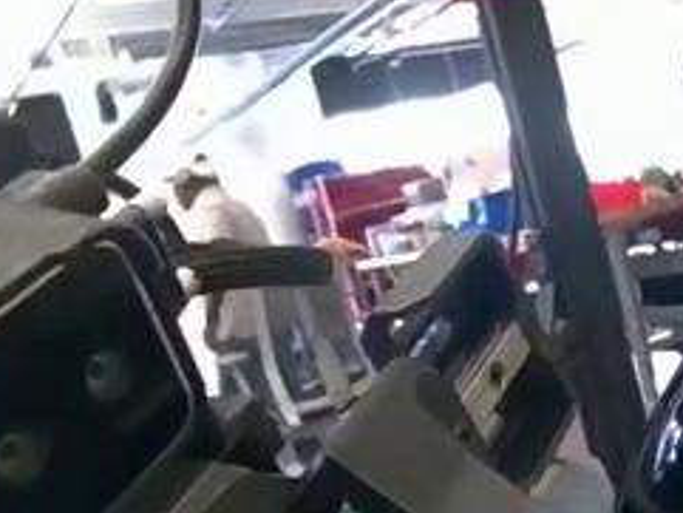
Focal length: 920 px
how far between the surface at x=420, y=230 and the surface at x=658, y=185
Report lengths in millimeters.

1211

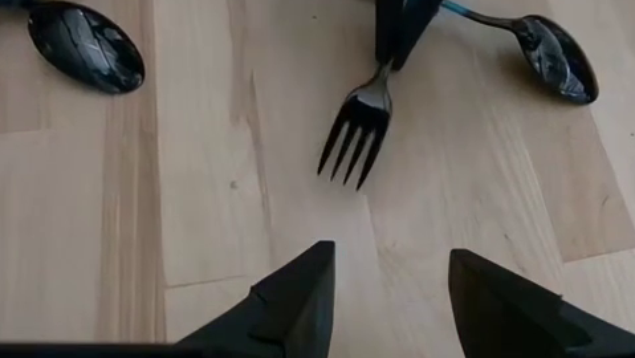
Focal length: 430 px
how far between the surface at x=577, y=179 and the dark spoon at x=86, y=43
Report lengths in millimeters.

254

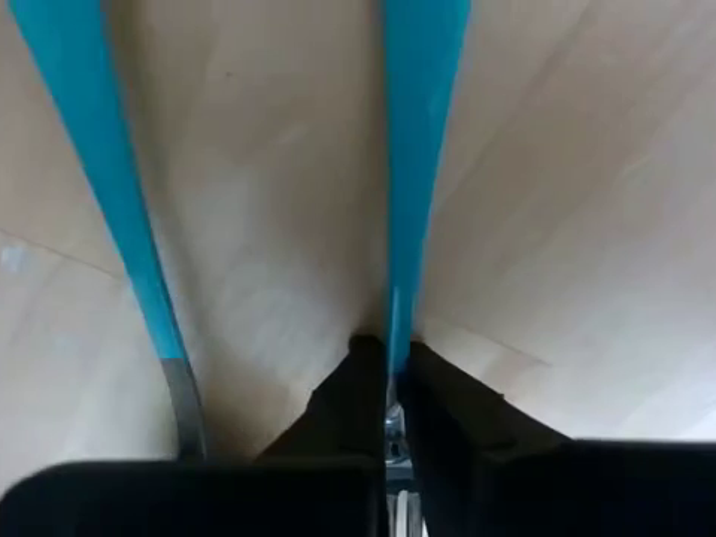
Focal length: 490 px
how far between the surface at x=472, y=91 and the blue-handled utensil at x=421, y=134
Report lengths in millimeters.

9

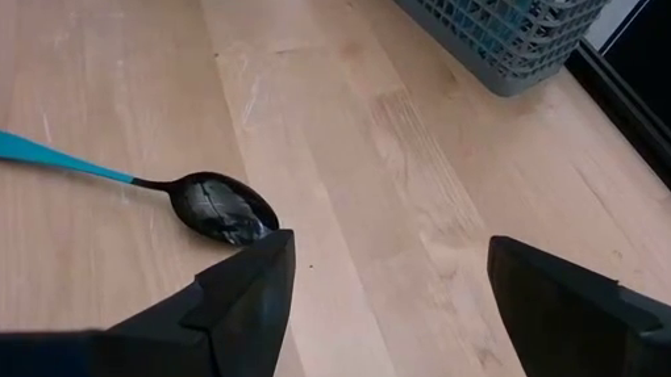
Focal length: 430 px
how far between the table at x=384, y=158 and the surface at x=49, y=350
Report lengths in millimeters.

274

